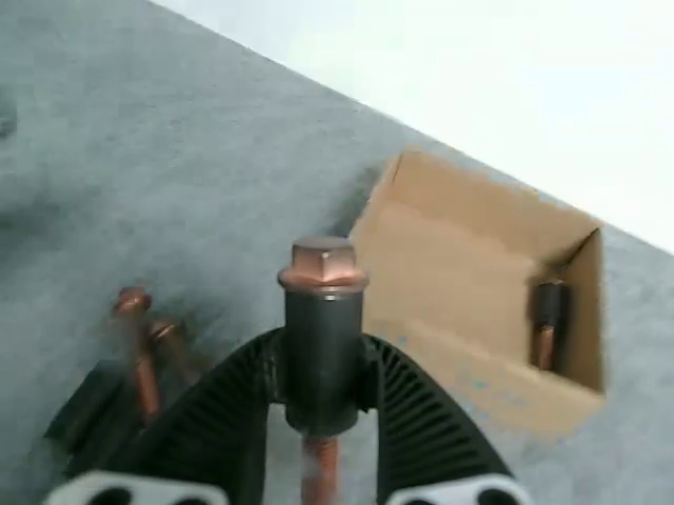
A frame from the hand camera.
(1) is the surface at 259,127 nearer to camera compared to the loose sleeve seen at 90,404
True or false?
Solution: false
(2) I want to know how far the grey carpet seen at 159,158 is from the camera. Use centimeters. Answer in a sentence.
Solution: From where the picture was taken, the grey carpet seen at 159,158 is about 36.7 cm away.
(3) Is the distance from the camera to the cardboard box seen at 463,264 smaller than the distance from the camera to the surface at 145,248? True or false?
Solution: false
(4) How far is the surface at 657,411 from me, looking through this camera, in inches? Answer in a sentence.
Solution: From where the picture was taken, the surface at 657,411 is about 11.9 in away.
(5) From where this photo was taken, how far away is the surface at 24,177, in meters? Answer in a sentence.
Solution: In this image, the depth of the surface at 24,177 is roughly 0.326 m.
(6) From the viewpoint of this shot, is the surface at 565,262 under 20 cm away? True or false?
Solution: false
